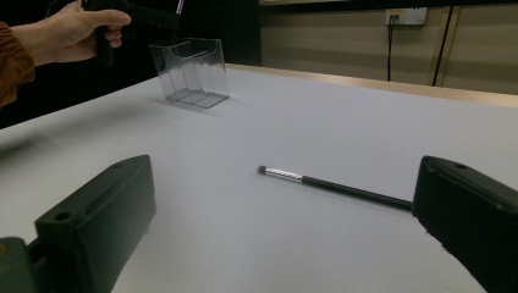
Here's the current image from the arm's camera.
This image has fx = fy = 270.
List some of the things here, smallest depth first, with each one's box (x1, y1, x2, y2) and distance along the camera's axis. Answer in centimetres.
1. black makeup brush: [258, 166, 412, 212]; 22.6 cm
2. clear plastic organizer: [149, 39, 230, 109]; 42.6 cm
3. white power outlet: [403, 7, 426, 24]; 122.7 cm
4. white power outlet: [385, 9, 406, 24]; 125.1 cm

